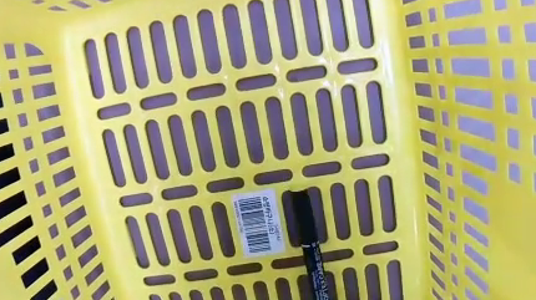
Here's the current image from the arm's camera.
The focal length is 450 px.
[request] Do you know how wide the white barcode sticker is?
1) 0.8 cm 2) 2.5 cm 3) 1.4 cm
[reply] 2)
[request] Tell me the distance from the viewpoint to the black marker.
1) 6.5 cm 2) 26.0 cm 3) 3.2 cm 4) 13.0 cm
[reply] 2)
